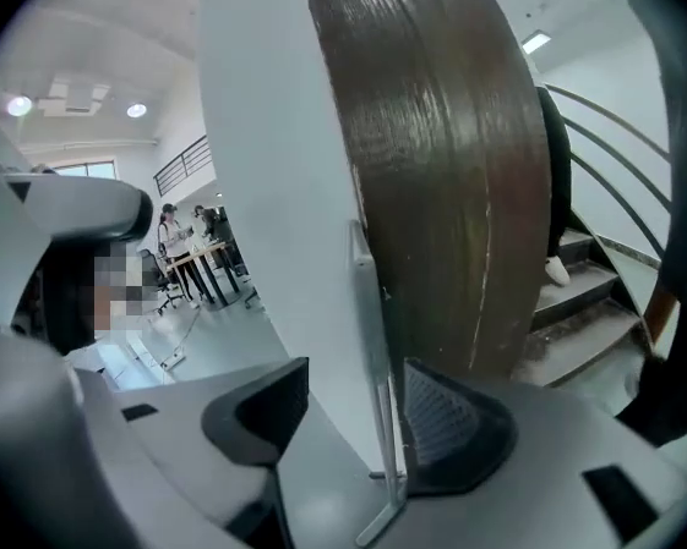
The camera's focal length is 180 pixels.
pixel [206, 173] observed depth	3.99 m
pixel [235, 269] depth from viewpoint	2.01 m
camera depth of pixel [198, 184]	4.13 m
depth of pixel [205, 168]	3.93 m
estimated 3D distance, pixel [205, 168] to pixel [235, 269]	4.20 m
